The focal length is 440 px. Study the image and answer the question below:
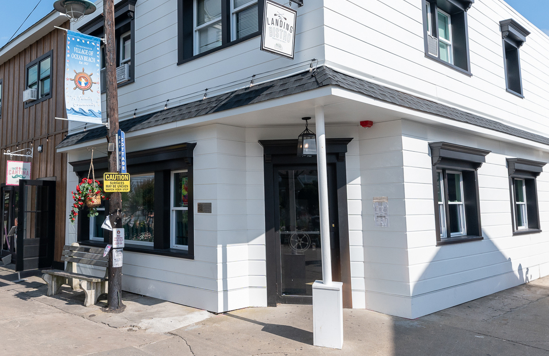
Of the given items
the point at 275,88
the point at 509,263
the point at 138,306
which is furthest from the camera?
the point at 509,263

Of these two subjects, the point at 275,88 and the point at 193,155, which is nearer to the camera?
the point at 275,88

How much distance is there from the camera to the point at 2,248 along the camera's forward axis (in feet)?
44.3

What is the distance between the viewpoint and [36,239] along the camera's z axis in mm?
11123

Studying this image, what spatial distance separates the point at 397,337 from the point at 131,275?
533cm

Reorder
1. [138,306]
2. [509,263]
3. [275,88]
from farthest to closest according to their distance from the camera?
[509,263]
[138,306]
[275,88]

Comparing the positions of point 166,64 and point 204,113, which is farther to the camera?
point 166,64

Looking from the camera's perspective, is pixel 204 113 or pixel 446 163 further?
pixel 446 163

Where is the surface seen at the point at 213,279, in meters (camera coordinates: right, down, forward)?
(-1.04, 1.72, 7.25)

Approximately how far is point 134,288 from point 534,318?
7.11 m

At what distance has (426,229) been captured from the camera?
300 inches

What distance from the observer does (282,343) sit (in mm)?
5784

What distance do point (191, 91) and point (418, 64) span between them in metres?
4.20

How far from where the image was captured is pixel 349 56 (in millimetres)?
6855

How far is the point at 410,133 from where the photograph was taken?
761 cm

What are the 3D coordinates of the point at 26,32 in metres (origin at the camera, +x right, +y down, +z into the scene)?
(-7.57, -4.46, 12.62)

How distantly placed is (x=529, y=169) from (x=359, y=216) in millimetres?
5929

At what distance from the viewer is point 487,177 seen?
32.0 ft

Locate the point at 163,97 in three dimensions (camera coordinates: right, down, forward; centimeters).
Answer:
(-224, -162, 861)

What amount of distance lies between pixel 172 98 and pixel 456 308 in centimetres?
644

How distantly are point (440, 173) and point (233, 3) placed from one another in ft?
16.6

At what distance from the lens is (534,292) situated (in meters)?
9.56

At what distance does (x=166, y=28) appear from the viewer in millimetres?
8678
